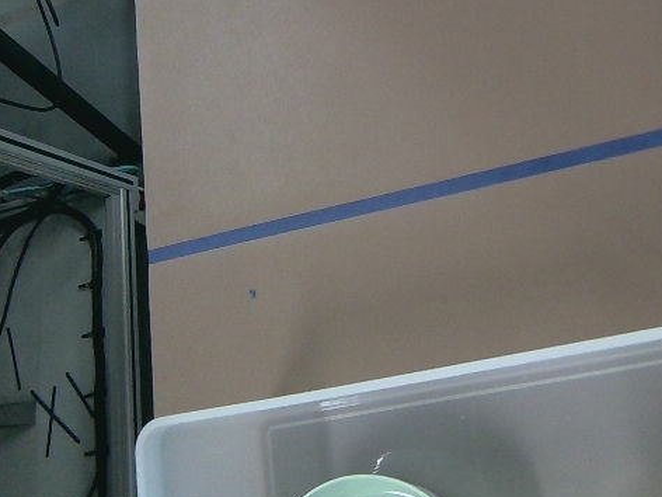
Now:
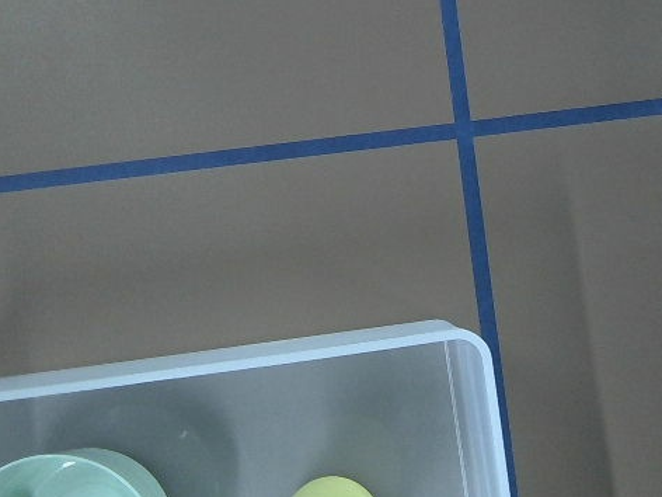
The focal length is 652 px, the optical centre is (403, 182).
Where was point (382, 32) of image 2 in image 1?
[647, 30]
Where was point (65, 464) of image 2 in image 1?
[364, 493]
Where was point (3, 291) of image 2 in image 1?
[299, 320]
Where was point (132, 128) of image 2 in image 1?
[407, 157]
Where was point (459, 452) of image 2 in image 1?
out of view
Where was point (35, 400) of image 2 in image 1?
[333, 427]
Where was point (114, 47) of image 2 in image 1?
[385, 85]
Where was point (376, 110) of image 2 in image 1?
[652, 107]
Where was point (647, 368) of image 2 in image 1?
out of view
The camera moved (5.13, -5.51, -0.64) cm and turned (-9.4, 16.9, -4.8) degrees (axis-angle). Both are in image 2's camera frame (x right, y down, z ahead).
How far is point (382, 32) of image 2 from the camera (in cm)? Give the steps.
In image 1: (647, 30)
Lens distortion: small
Without the rotation = (647, 30) rotated by (9.4, -16.9, 4.8) degrees = (466, -61)
Disparity in y = -61 - 32 = -93 px
Pixels from centre = -61 - 182 = -243 px
Depth = (focal length × move down - pixels from centre × move ahead) / disparity = (652 × (-5.51) - (-243) × (-0.64)) / (-93) = (-3592.52 - 155.52) / (-93) = -3748.04 / (-93) = 40.3 cm
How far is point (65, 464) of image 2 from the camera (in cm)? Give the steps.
In image 1: (364, 493)
Lens distortion: small
Without the rotation = (364, 493) rotated by (9.4, -16.9, 4.8) degrees = (148, 373)
Disparity in y = 373 - 464 = -91 px
Pixels from centre = 373 - 182 = 191 px
Depth = (focal length × move down - pixels from centre × move ahead) / disparity = (652 × (-5.51) - 191 × (-0.64)) / (-91) = (-3592.52 - (-122.24)) / (-91) = -3470.28 / (-91) = 38.1 cm
